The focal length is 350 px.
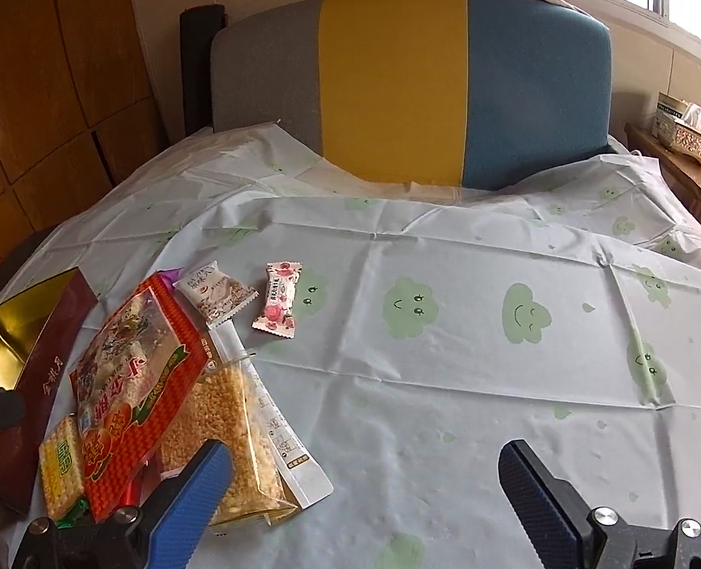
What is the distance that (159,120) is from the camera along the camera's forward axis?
1.287 meters

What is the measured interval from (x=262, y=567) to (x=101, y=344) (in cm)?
22.5

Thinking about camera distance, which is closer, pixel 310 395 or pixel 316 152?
pixel 310 395

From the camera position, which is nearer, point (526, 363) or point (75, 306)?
point (526, 363)

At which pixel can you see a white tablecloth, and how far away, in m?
(486, 342), 0.250 m

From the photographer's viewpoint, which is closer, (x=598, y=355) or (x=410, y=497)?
(x=410, y=497)

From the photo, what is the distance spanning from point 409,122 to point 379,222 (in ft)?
1.863

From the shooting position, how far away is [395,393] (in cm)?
22.6

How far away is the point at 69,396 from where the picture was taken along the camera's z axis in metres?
0.243

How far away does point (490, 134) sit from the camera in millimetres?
760

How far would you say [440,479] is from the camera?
0.178m

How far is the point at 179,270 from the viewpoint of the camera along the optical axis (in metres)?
0.327

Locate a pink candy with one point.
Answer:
[279, 297]

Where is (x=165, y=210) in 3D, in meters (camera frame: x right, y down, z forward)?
(-0.292, -0.127, 0.493)

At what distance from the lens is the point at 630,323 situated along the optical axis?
0.245m

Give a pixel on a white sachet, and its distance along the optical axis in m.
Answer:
[213,291], 0.296 m

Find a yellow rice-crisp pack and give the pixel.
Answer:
(225, 433)

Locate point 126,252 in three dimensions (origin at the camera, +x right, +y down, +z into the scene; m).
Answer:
(-0.312, -0.058, 0.418)

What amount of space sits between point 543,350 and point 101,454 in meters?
0.331

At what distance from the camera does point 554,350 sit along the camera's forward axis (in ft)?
0.781

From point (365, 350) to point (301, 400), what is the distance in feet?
0.200
